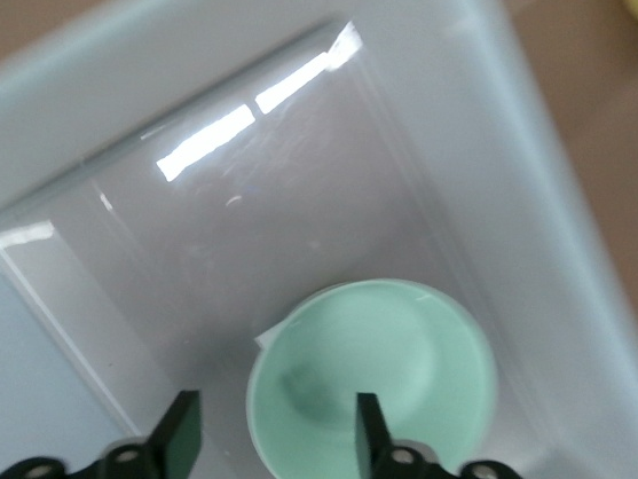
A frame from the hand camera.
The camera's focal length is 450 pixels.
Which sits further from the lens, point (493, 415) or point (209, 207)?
point (493, 415)
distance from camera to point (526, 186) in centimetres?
around 26.1 centimetres
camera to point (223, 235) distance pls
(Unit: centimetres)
around 24.0 centimetres
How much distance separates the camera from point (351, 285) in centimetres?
around 25.1 centimetres
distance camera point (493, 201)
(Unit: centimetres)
around 25.9 centimetres
